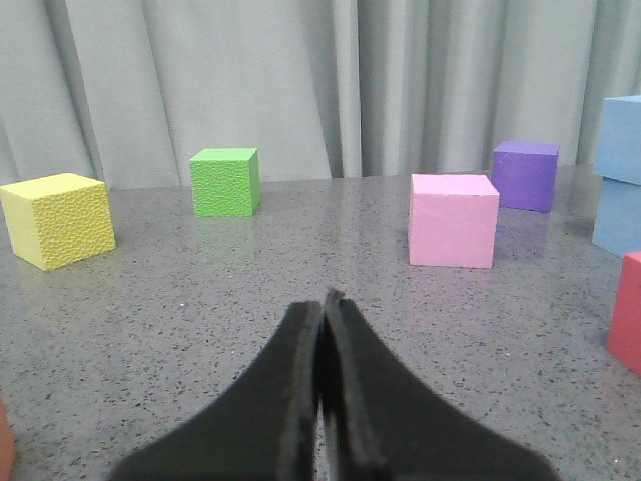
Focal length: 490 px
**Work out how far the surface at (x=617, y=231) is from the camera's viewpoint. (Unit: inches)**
15.9 inches

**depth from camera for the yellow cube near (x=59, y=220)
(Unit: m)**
0.393 metres

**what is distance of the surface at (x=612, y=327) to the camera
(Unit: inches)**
10.8 inches

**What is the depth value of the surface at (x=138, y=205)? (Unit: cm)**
55.5 centimetres

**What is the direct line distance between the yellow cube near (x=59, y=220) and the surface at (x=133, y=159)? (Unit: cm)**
23.4 centimetres

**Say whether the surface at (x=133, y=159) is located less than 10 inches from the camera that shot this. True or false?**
false

